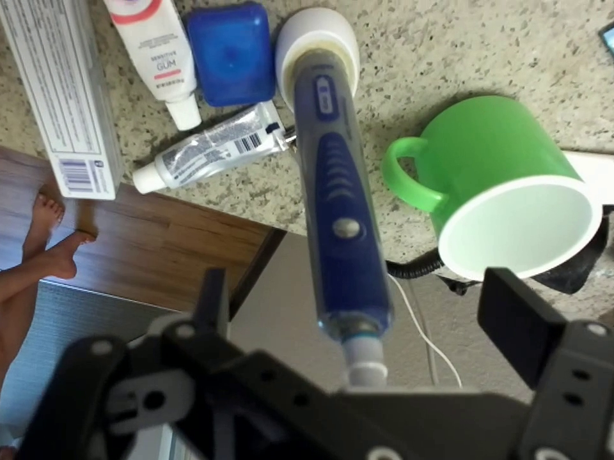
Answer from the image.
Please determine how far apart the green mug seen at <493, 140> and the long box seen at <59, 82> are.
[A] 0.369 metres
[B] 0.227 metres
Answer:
[B]
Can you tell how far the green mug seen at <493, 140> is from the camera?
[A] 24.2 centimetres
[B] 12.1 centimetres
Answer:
[A]
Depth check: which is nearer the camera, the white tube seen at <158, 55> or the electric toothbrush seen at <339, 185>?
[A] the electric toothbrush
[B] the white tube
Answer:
[A]
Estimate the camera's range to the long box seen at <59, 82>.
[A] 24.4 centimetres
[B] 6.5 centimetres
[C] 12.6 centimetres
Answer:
[A]
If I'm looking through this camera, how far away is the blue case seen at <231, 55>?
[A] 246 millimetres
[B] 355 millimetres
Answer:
[A]
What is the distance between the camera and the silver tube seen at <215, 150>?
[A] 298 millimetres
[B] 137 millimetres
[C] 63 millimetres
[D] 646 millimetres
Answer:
[A]
